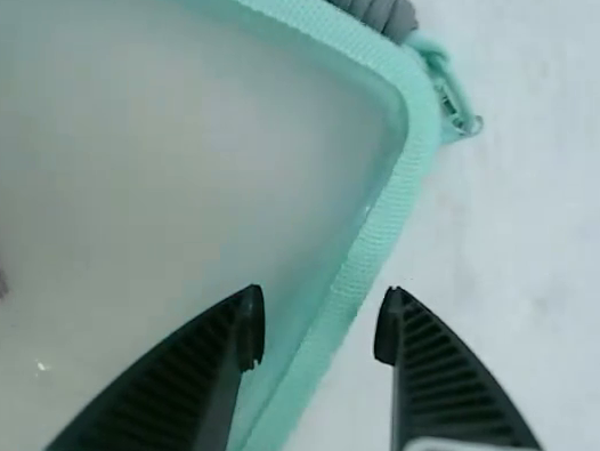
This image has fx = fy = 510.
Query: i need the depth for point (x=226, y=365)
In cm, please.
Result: 10.8
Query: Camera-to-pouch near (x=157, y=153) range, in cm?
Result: 16.0
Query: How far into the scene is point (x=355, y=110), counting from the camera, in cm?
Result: 15.8
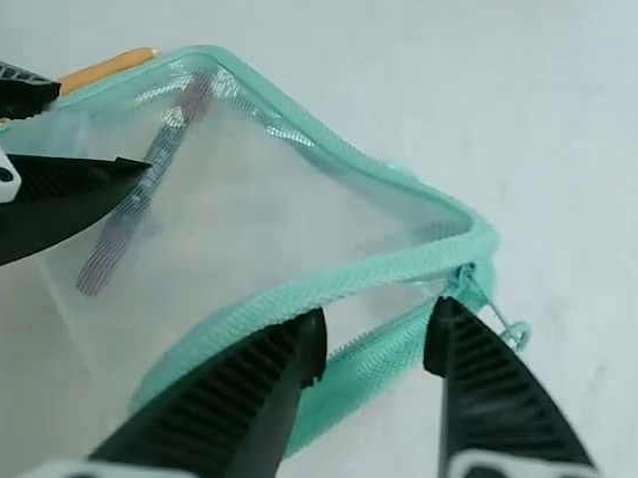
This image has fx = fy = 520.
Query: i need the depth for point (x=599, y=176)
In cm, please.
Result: 29.9
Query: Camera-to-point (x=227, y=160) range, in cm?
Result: 27.5
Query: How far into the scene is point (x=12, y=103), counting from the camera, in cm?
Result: 13.3
